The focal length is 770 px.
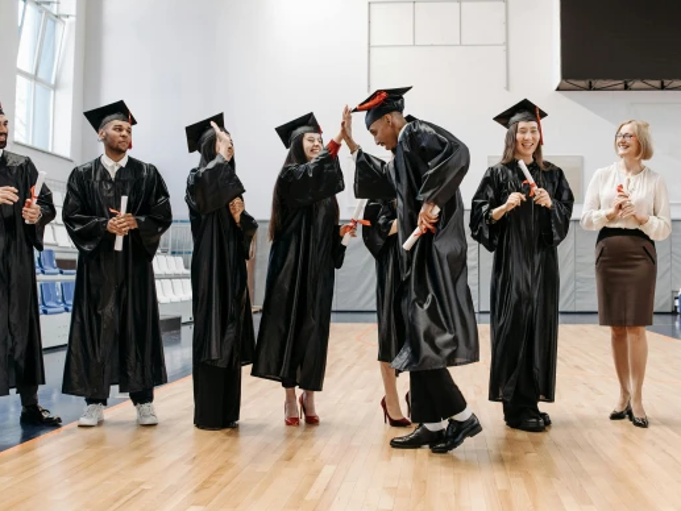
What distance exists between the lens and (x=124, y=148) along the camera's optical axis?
4168 mm

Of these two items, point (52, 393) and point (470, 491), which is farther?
point (52, 393)

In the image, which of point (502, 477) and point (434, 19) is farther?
point (434, 19)

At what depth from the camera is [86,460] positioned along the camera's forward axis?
3.24 meters

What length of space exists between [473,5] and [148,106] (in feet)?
22.0

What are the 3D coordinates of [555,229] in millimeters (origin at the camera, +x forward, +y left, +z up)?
(3946, -1089, 129)

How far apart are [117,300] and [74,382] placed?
1.54 feet

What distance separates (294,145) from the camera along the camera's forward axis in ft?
13.7

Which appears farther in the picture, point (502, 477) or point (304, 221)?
point (304, 221)

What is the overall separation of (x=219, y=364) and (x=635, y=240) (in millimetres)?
2261

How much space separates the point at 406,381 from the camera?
5.74m

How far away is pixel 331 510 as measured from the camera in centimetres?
255

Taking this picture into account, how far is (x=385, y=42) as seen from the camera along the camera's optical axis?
1539 cm

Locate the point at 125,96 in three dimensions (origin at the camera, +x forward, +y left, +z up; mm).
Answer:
(15699, 4345, 3203)

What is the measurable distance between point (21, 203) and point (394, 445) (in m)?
2.33

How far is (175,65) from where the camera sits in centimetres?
1561

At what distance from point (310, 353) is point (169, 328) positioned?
262 inches

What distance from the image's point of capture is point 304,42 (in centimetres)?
1552

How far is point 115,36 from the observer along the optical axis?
1576 centimetres

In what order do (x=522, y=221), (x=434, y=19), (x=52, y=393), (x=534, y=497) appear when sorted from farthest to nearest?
(x=434, y=19) → (x=52, y=393) → (x=522, y=221) → (x=534, y=497)

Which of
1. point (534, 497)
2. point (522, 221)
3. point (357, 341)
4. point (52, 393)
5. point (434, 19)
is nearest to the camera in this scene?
point (534, 497)

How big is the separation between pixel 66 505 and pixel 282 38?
45.7 feet

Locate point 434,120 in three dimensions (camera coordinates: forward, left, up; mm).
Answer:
(15203, -1818, 2622)
